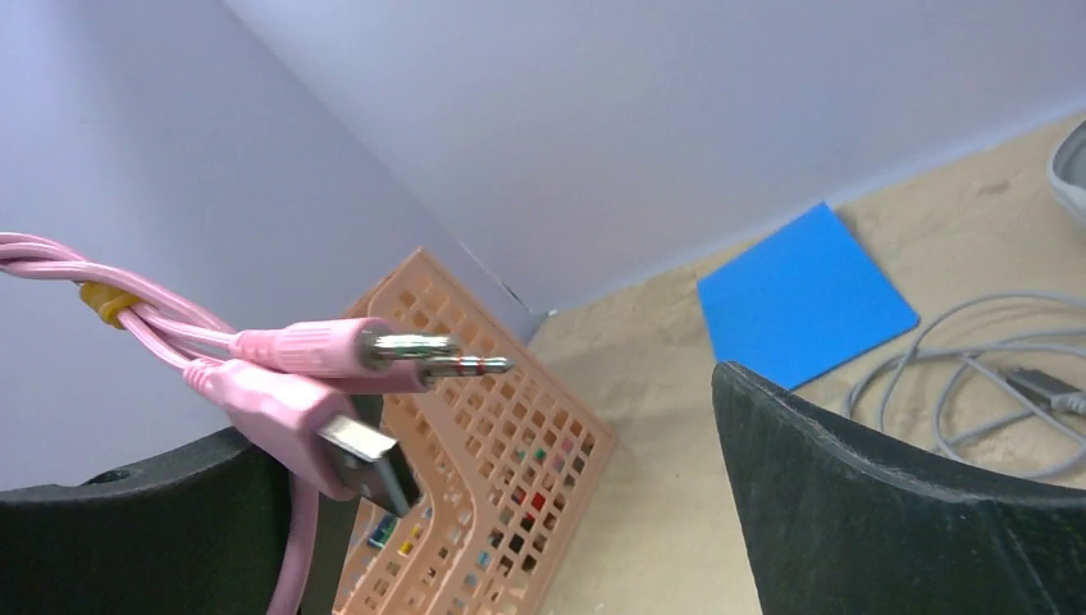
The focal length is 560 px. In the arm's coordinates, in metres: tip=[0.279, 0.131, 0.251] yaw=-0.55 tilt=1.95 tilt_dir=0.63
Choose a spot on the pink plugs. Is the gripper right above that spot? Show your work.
Pink plugs: pixel (372, 354)
Going straight down, the gripper lands: below the picture
Offset right in the picture ≈ 0.003 m
Offset up in the picture ≈ -0.057 m (as if seen from straight overhead; perspective puts the point's pixel above the landing spot)
Picture right, in the arm's axes = (cos(yaw), sin(yaw)) = (cos(-0.55), sin(-0.55)) = (0.853, -0.523)
Picture up, in the arm's axes = (-sin(yaw), cos(yaw)) = (0.523, 0.853)
Move = offset right · picture right + offset up · picture up = 0.003 · (0.853, -0.523) + (-0.057) · (0.523, 0.853) = (-0.027, -0.050) m
Target = tip + move = (0.279, 0.131) + (-0.027, -0.050) = (0.252, 0.081) m
Distance to move = √((-0.027)² + (-0.050)²) = 0.057 m
Lined up (within 0.02 m)? 0.057 ≥ 0.02, so no
